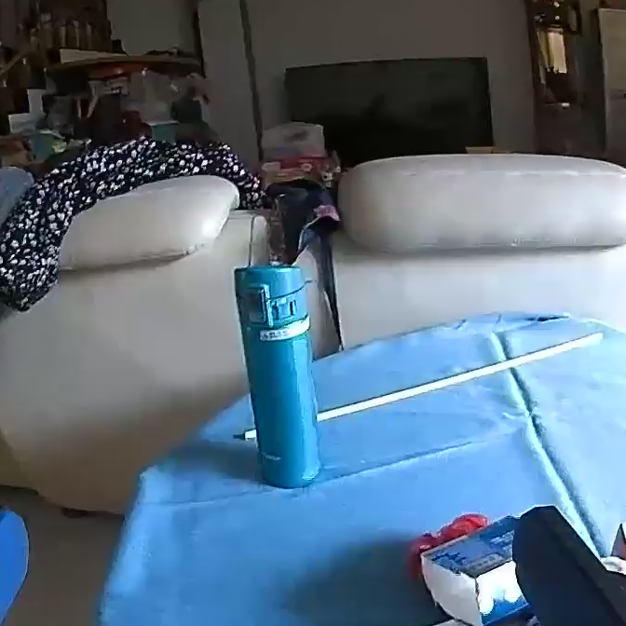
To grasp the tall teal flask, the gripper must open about 5.8 centimeters.
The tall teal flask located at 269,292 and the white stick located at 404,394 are 30.0 centimeters apart.
